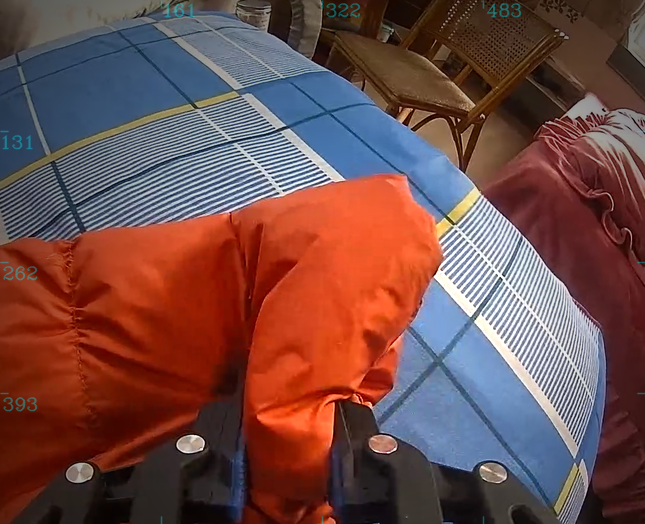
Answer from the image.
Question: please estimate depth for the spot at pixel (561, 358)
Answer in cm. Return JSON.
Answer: {"estimate_cm": 17.3}

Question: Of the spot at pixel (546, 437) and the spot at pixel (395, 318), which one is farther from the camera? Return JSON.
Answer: {"estimate": "spot at pixel (546, 437)"}

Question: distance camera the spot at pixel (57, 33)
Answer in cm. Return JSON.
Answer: {"estimate_cm": 32.1}

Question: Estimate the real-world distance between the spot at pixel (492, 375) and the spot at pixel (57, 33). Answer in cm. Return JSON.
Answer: {"estimate_cm": 59.0}

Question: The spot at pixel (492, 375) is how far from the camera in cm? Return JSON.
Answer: {"estimate_cm": 15.2}

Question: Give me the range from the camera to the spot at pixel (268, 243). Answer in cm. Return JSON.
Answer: {"estimate_cm": 9.7}

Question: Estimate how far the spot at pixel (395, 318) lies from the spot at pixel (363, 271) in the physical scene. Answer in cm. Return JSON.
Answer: {"estimate_cm": 1.5}

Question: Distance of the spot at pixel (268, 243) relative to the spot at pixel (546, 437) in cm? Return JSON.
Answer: {"estimate_cm": 16.4}

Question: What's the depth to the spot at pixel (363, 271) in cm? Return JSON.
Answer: {"estimate_cm": 9.0}

